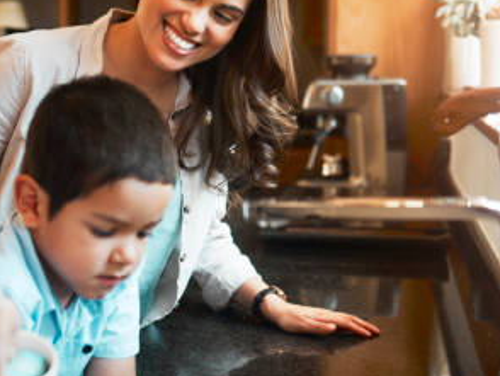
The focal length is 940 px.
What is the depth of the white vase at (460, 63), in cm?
302.0
